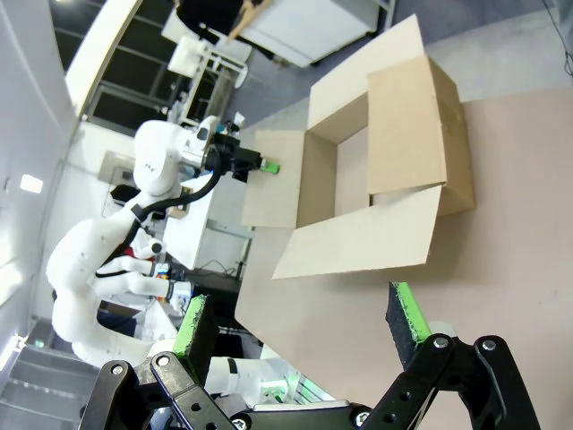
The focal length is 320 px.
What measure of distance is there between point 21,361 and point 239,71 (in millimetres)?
4828

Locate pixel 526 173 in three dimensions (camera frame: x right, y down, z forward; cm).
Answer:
(34.9, -7.1, 38.3)

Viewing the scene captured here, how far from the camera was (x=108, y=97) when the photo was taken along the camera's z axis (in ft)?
14.89

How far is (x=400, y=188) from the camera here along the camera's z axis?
441mm

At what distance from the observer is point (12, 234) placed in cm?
256.9

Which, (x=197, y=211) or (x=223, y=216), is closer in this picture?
(x=197, y=211)

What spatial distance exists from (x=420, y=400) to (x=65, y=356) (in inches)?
172.05

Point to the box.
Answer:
[376, 171]

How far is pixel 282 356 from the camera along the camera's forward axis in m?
0.76

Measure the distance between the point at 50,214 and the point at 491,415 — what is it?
5.40m

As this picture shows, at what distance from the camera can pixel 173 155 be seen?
0.71 m

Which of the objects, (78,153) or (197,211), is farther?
(78,153)

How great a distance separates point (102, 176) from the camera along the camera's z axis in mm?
4523

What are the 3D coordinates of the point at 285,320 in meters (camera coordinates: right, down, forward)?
(-0.005, 0.245, 0.793)

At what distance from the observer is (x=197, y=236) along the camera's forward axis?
5.745 feet

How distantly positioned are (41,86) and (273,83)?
251.5 cm

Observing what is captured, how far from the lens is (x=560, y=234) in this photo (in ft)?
1.05

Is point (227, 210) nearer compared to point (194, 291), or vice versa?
point (194, 291)
